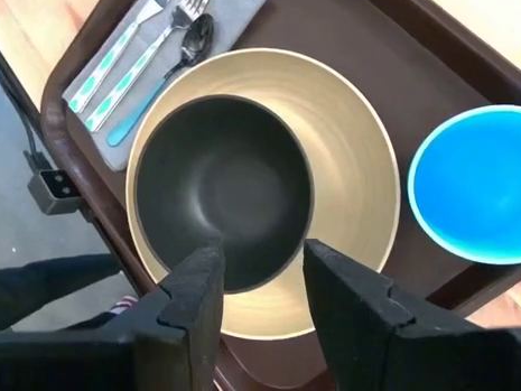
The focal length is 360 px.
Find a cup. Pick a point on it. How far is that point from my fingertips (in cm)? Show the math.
Where the fingertips would meet: pixel (268, 252), depth ≈ 10.9 cm
Cup: pixel (496, 183), depth ≈ 26.3 cm
Forward = object depth − fingertip depth = 26.3 − 10.9 = 15.4 cm
Right of the fingertips ≈ 18.2 cm
Down from the fingertips ≈ -2.4 cm
Total distance = √(forward² + right² + down²) = √(15.4² + 18.2² + (-2.4)²) = 24.0 cm
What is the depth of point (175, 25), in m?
0.37
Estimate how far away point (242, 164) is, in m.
0.34
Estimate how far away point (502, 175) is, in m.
0.26
